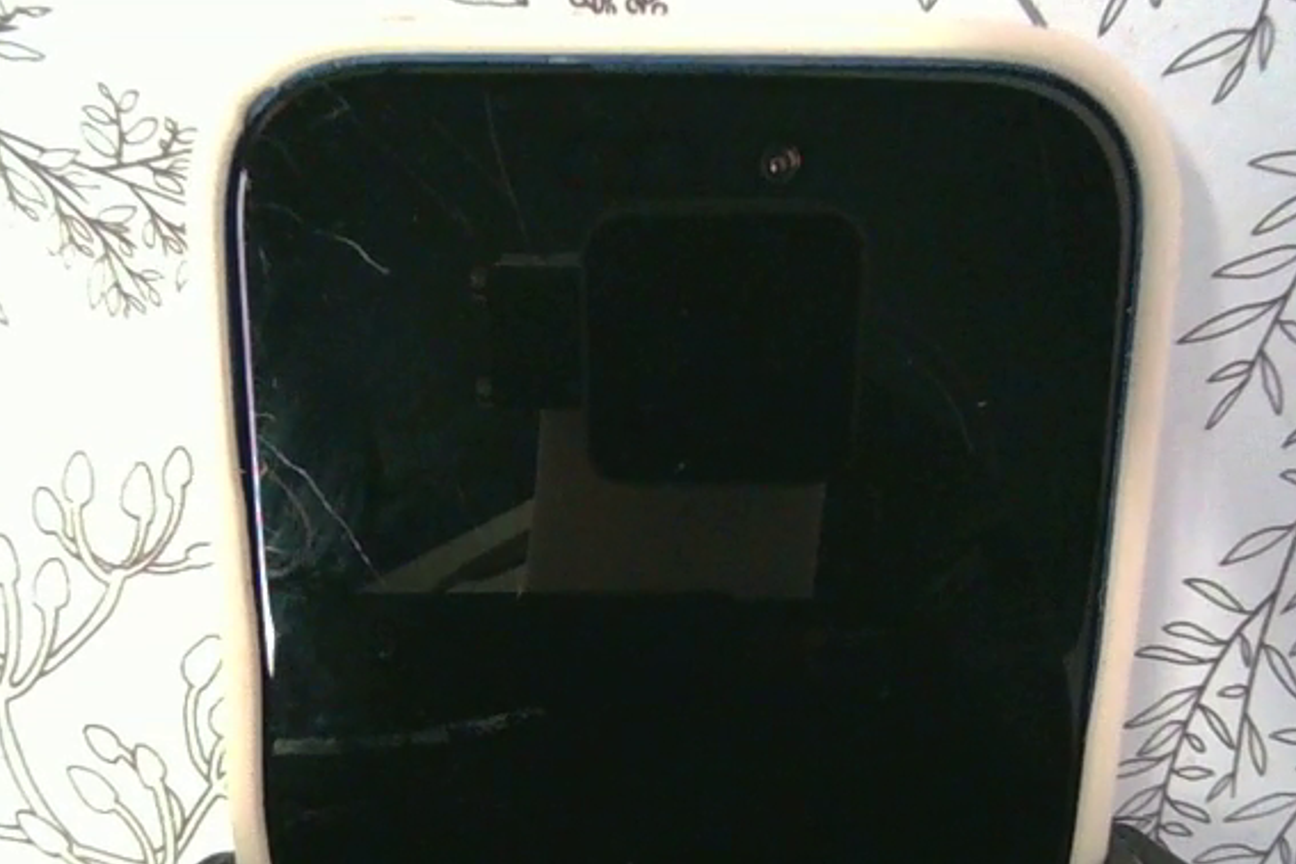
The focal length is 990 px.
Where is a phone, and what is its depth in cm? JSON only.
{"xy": [684, 316], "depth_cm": 8.1}
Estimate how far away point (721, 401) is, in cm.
8.2
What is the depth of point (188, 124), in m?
0.083
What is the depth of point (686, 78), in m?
0.078
